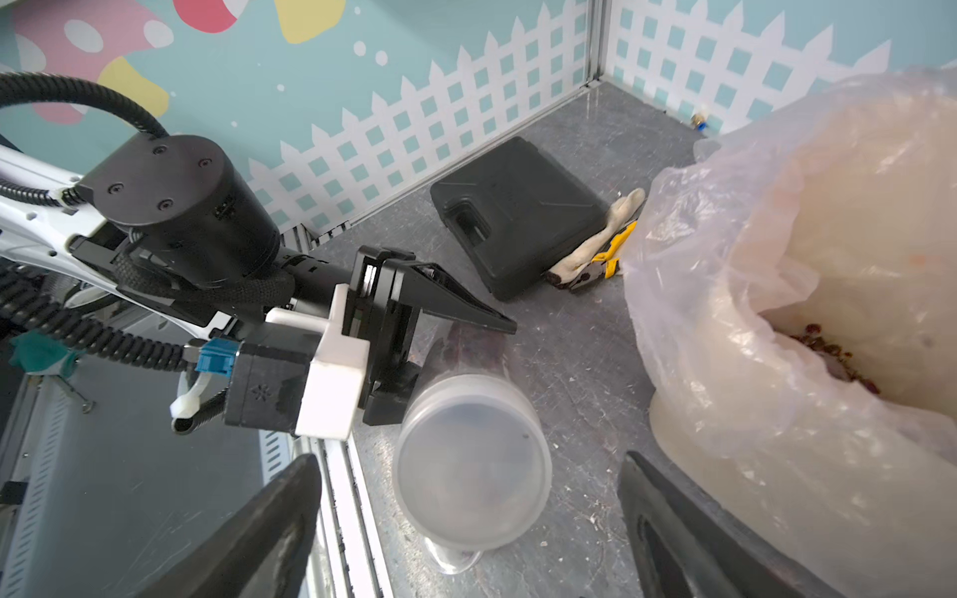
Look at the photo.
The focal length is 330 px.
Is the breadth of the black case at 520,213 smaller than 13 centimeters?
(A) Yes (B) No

B

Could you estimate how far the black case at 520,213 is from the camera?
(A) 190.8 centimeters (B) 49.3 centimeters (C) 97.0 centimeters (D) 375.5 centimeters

B

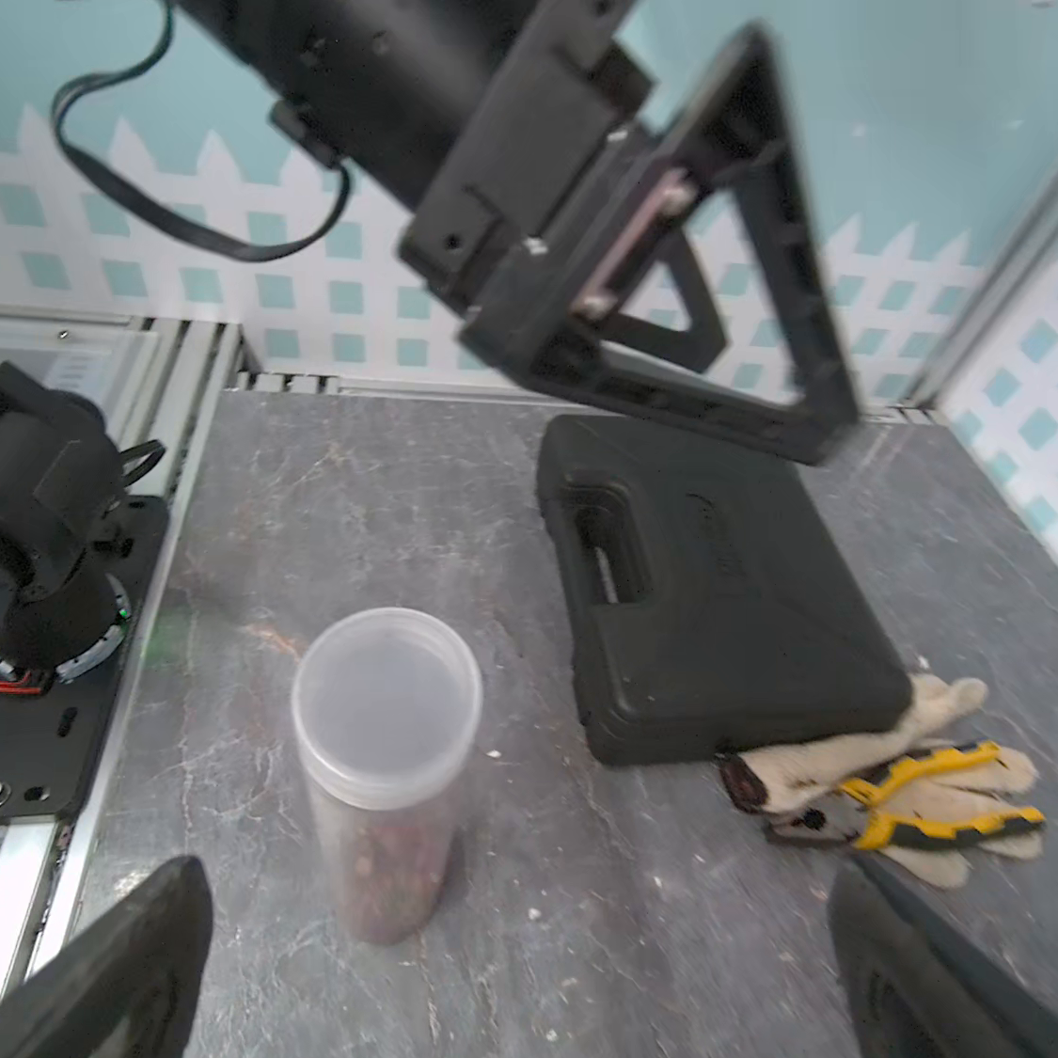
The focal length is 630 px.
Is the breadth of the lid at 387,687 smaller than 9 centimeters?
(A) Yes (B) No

A

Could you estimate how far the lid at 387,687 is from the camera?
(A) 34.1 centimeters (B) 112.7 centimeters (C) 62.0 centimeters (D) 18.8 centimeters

D

